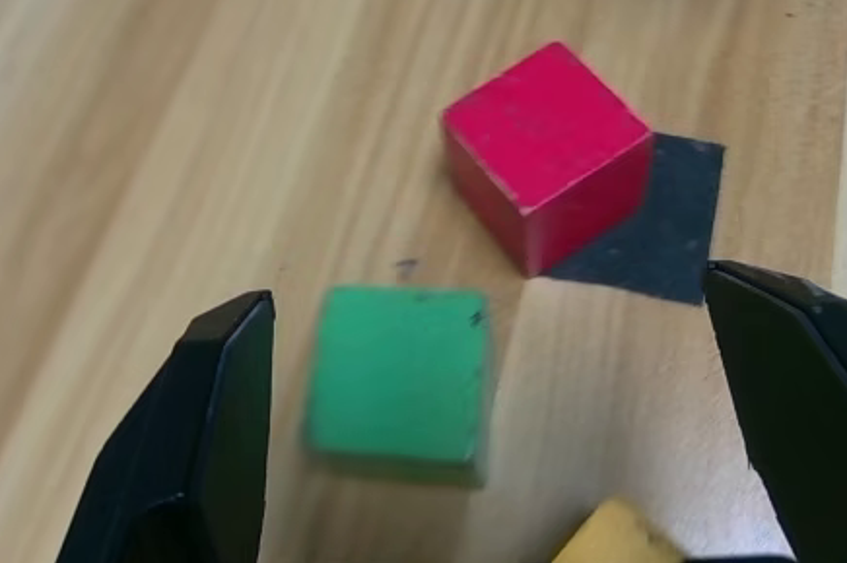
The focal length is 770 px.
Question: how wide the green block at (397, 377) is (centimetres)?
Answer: about 4.2 cm

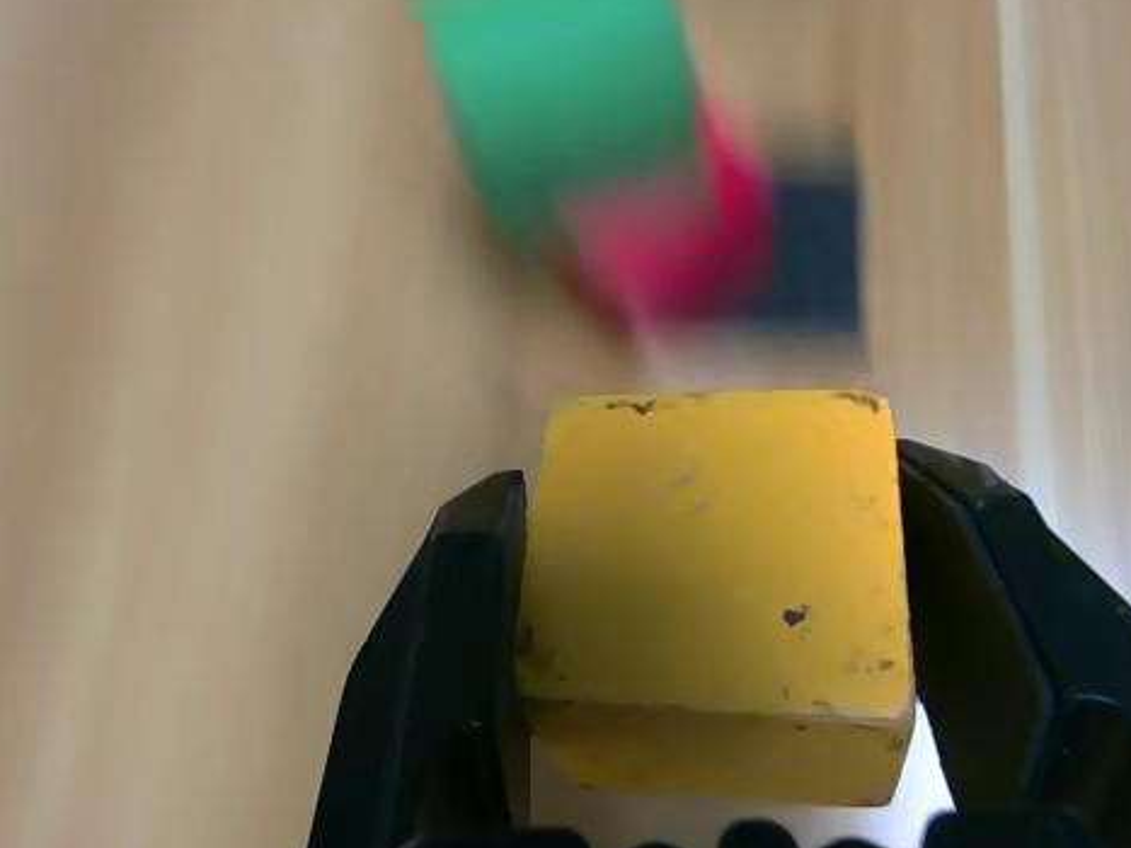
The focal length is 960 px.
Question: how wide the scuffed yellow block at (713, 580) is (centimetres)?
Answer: about 3.9 cm

